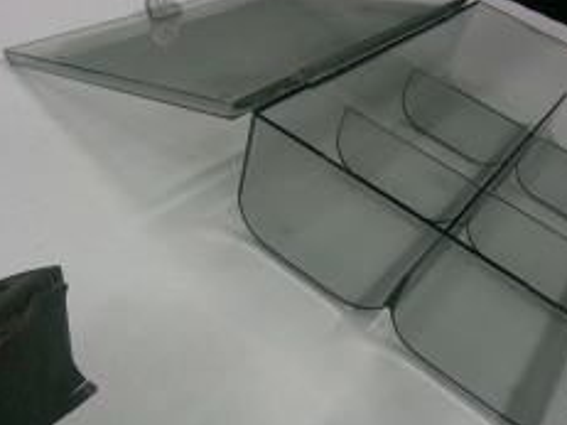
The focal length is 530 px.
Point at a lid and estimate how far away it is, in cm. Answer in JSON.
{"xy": [214, 55], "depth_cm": 26.0}
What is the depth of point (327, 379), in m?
0.152
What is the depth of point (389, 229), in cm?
14.3
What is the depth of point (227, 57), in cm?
26.2
